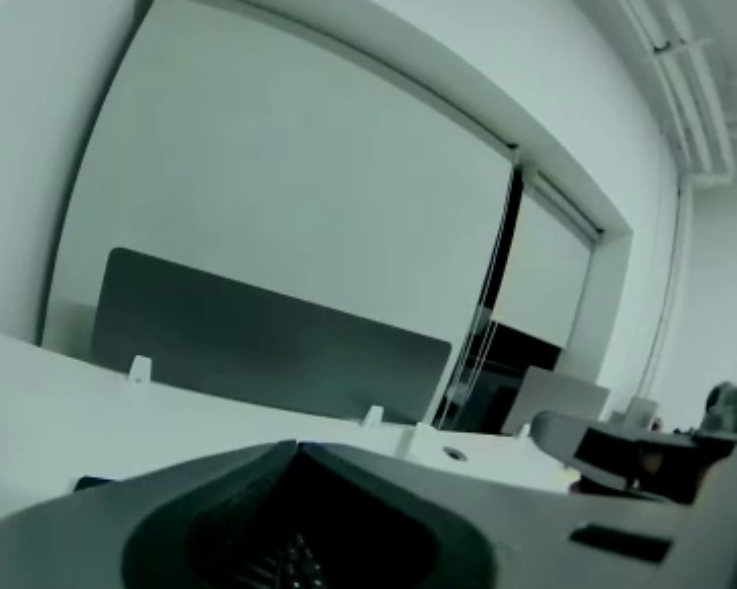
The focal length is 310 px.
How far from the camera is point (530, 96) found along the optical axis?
2.956ft

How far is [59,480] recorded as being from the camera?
0.214 meters

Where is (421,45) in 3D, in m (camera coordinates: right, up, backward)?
(0.177, 0.675, -0.728)

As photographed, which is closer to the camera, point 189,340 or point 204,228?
point 189,340

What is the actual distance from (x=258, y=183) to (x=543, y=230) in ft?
3.890

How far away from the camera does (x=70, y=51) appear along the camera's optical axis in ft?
1.112

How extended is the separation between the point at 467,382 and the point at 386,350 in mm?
625

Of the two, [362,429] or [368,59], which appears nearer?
[362,429]

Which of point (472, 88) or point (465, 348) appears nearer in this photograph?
point (472, 88)

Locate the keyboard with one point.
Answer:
(283, 569)

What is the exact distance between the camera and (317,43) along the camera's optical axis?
70.2 cm

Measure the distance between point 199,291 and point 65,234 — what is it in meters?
0.415

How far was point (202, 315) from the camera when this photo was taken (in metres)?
0.518

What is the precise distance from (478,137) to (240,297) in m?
0.937

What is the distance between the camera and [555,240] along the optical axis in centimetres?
135.1

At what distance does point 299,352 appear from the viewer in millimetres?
617

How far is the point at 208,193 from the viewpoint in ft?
2.113

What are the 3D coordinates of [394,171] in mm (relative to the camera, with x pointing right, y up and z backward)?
(84, 351, -864)
